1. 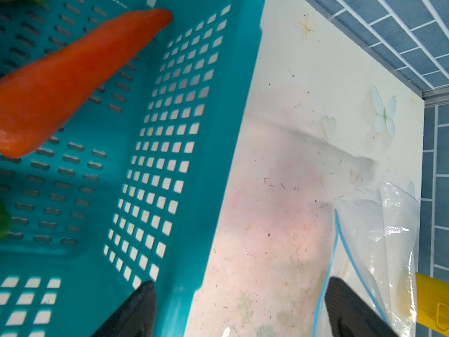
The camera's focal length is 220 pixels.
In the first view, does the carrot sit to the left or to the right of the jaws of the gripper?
left
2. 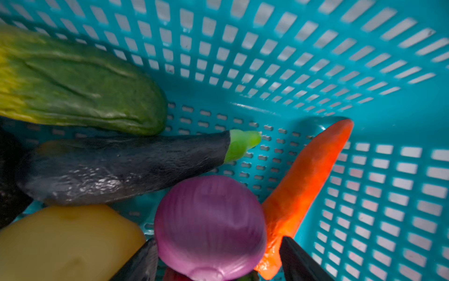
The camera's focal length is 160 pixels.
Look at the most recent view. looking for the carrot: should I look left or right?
right
